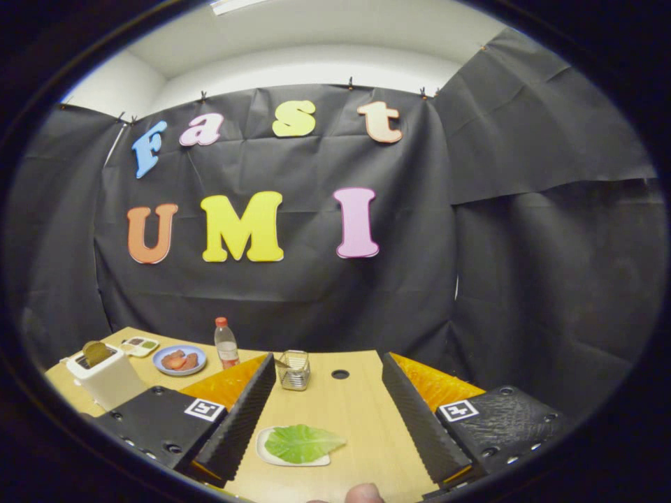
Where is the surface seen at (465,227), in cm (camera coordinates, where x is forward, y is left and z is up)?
(77.8, -51.4, 11.2)

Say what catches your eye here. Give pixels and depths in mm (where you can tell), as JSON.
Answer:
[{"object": "small white tray", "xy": [266, 455]}, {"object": "green lettuce leaf", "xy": [303, 443]}, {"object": "wire holder", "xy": [294, 370]}, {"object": "small white dish", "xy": [140, 346]}, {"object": "red cap", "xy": [221, 321], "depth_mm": 537}, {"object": "white toaster", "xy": [106, 377]}]

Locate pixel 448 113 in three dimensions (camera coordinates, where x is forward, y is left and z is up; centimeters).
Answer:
(75.6, -53.0, 75.0)

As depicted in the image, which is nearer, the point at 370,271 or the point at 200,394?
the point at 200,394

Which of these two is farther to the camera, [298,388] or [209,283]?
[209,283]

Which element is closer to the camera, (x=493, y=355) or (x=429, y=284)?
(x=493, y=355)

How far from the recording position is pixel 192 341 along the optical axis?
2.690 ft

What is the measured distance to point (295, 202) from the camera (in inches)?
34.26

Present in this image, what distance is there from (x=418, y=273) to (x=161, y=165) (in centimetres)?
136.0

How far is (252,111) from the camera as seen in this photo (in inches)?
32.12

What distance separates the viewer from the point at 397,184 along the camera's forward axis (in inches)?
33.66

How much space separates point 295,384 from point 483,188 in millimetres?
952

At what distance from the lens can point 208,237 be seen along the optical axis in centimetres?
85.3

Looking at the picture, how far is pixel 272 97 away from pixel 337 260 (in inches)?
37.99

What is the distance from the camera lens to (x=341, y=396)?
48.5 centimetres

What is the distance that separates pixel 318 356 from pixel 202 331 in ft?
1.819

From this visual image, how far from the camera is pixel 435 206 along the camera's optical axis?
84.6 centimetres

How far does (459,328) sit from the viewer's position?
756 millimetres
